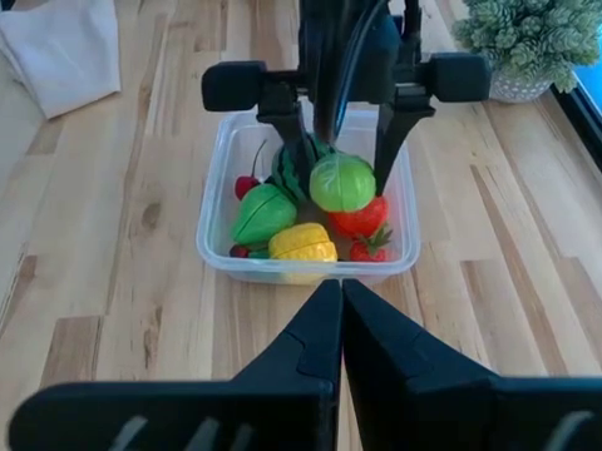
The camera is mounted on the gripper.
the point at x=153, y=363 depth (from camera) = 32.1 centimeters.
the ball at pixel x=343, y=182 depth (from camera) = 32.1 centimeters.
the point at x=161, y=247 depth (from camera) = 37.8 centimeters.
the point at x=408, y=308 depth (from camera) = 34.6 centimeters.
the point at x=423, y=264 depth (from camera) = 36.9 centimeters.
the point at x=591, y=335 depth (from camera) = 33.3 centimeters.
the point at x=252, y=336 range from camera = 33.3 centimeters.
